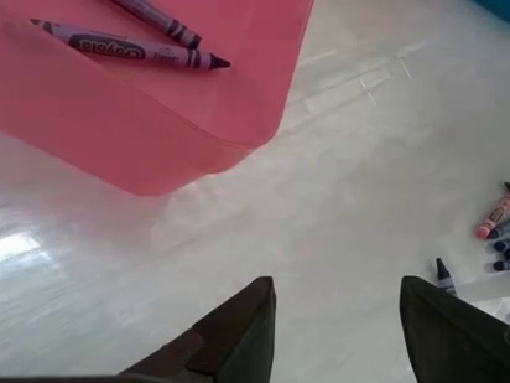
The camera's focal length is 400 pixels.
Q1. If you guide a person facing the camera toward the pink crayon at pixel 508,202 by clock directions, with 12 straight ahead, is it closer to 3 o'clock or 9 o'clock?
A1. 9 o'clock.

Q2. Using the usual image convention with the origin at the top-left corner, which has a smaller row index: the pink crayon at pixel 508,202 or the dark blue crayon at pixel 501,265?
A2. The pink crayon.

